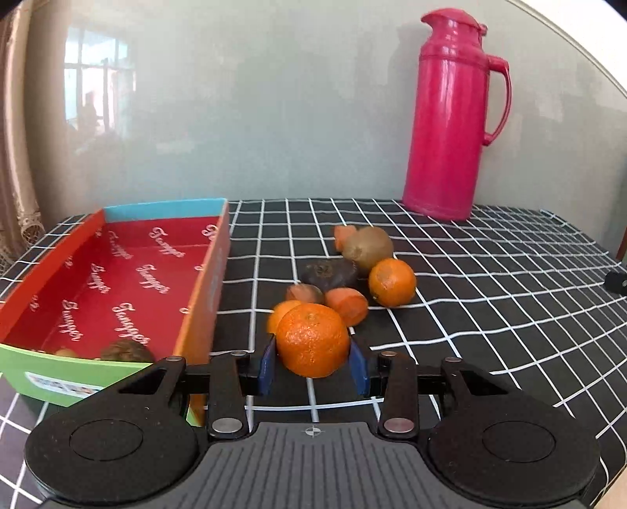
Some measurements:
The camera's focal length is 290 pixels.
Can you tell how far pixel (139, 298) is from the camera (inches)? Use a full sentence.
The z-distance from the camera to pixel (139, 298) is 9.4 in.
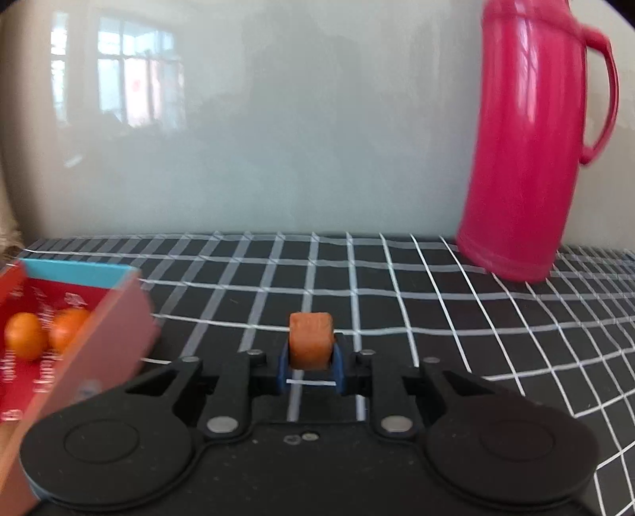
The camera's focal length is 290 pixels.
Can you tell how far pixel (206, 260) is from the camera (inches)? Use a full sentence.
The z-distance from the camera to pixel (206, 260) is 11.8 in.
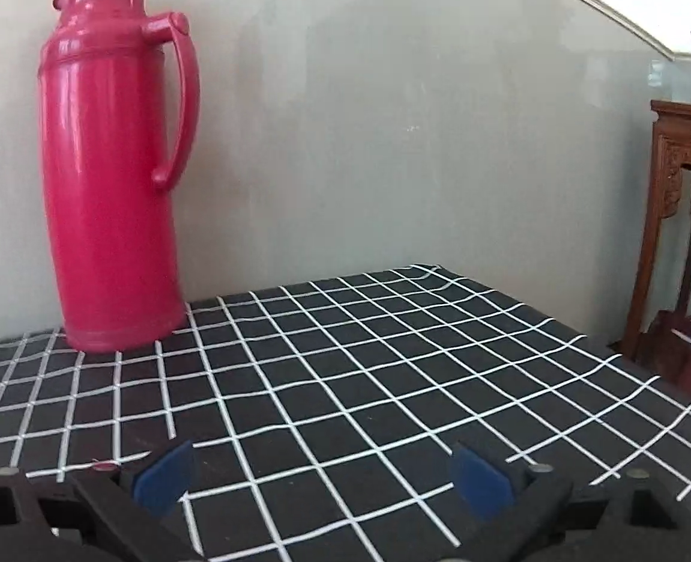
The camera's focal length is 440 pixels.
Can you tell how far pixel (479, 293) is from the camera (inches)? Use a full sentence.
The z-distance from the camera to pixel (479, 293) is 20.3 in.
